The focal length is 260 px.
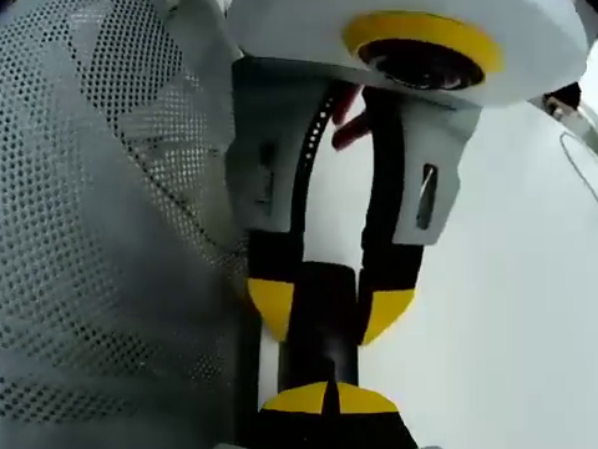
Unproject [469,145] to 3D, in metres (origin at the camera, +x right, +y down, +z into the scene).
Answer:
(0.214, -0.110, 0.278)

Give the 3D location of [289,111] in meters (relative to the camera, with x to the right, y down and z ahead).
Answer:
(-0.004, -0.038, 0.084)

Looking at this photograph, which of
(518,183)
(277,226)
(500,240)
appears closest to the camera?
(277,226)

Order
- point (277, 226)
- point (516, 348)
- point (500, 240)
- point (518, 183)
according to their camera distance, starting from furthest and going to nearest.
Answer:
point (518, 183)
point (500, 240)
point (516, 348)
point (277, 226)

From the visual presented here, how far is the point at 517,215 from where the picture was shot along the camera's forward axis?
0.718 feet

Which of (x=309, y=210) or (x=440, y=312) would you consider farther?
(x=309, y=210)

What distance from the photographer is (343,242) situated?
18.2 centimetres

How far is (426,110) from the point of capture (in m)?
0.080

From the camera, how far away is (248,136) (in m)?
0.089

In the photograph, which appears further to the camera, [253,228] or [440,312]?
[440,312]

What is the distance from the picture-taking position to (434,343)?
5.62 inches

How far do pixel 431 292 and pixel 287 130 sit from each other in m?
0.147

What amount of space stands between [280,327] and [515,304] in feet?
0.635

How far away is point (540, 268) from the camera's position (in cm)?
18.2

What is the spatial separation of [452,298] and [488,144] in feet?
0.883

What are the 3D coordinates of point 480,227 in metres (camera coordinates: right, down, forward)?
(0.166, -0.001, 0.202)

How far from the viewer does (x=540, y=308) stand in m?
0.157

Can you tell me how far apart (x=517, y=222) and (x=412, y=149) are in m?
0.231

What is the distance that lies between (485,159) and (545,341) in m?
0.229

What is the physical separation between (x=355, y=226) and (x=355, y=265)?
0.031 meters

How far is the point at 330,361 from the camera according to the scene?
4.88 inches

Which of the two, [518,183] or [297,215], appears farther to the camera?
[518,183]

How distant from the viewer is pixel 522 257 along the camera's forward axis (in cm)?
18.7
